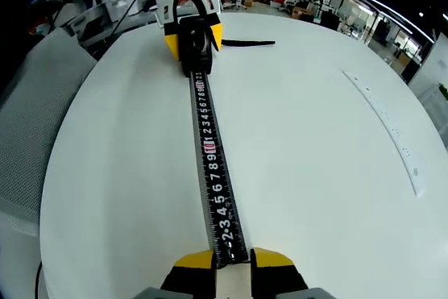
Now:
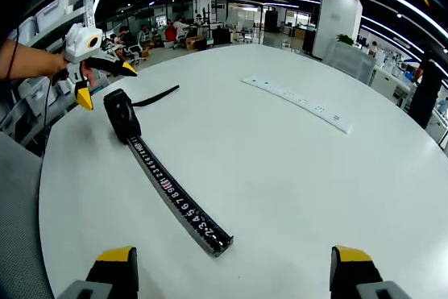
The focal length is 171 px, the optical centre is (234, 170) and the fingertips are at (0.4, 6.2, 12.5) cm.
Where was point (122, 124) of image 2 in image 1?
[190, 54]
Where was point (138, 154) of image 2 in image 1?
[195, 93]
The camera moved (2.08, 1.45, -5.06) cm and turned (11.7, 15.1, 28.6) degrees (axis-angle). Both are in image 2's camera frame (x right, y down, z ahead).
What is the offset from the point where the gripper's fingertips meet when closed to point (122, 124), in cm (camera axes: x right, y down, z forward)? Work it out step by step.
Same point in image 1: (190, 54)
Lens distortion: too large to triangulate
Estimated depth ≈ 22.7 cm
Right of the camera ≈ -18.3 cm
Down from the camera ≈ -7.5 cm
From the fingertips = (right, down, depth) - fingertips = (-18.3, -7.5, 22.7) - (0.4, 6.2, 12.5) = (-18.7, -13.7, 10.2) cm
Between the fingers? no
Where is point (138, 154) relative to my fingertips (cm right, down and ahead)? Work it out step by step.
Same point in image 1: (195, 93)
Lens distortion: too large to triangulate
Estimated depth ≈ 22.6 cm
Right of the camera ≈ -14.4 cm
Down from the camera ≈ -2.4 cm
From the fingertips = (right, down, depth) - fingertips = (-14.4, -2.4, 22.6) - (0.4, 6.2, 12.5) = (-14.8, -8.6, 10.1) cm
Between the fingers? no
